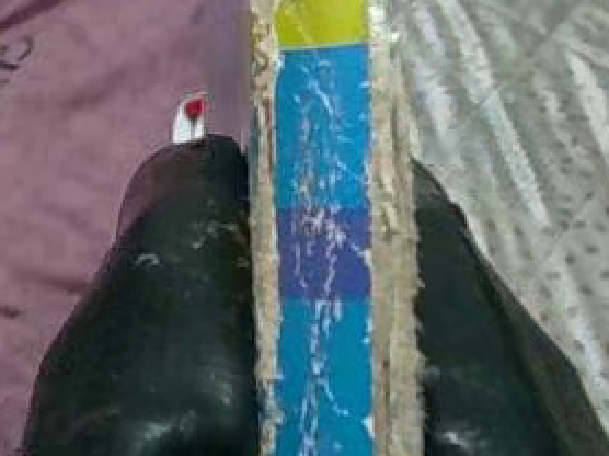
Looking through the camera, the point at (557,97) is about 626 millimeters away.
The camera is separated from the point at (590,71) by 652 millimeters.
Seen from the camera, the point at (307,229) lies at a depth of 63 millimeters.
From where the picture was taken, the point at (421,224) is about 75 millimeters away.
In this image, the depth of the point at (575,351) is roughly 490 millimeters.
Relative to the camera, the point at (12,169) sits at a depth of 459 millimeters.
